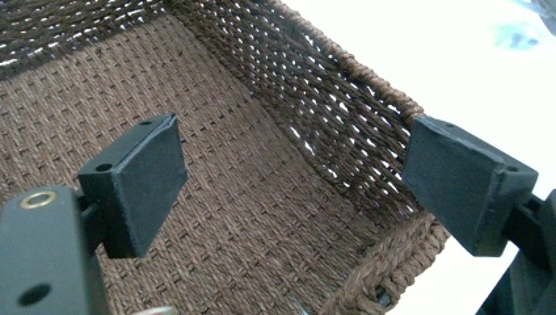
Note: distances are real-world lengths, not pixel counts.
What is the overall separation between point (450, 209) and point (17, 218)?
4.18 inches

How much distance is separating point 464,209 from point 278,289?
0.531 feet

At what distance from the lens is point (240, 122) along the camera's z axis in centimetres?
28.1

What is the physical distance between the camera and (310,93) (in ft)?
0.710

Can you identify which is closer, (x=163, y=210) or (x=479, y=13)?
(x=163, y=210)

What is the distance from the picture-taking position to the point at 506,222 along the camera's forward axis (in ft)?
0.230

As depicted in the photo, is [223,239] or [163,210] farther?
[223,239]

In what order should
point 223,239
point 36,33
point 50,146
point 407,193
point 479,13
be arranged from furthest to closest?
point 479,13
point 36,33
point 50,146
point 223,239
point 407,193

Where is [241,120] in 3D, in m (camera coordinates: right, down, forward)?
(-0.036, -0.037, 0.282)

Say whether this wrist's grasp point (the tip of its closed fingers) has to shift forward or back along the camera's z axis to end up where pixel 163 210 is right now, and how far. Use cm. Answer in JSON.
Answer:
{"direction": "back", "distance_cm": 2.0}

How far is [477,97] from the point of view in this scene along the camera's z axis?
33.3cm

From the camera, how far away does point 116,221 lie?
70mm

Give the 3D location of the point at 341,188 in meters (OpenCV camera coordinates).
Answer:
(0.055, 0.026, 0.247)

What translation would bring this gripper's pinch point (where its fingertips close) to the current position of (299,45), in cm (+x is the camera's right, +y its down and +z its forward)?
(1.0, -7.3, 8.9)

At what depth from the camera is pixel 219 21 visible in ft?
0.900

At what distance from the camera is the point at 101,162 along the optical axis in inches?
2.73

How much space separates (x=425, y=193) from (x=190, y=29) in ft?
1.095

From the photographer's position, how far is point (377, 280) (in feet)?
0.364

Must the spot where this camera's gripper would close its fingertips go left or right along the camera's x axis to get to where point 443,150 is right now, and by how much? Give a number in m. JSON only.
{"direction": "right", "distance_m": 0.044}

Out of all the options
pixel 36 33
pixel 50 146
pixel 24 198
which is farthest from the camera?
pixel 36 33

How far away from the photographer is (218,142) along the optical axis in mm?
268

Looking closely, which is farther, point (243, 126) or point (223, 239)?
point (243, 126)

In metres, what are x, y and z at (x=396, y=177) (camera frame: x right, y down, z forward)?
(0.078, 0.013, 0.186)

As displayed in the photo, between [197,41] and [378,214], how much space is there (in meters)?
0.275

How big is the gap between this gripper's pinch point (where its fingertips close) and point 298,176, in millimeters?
149

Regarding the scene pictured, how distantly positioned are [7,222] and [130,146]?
2.9 cm

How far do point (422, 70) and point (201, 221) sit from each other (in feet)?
1.027
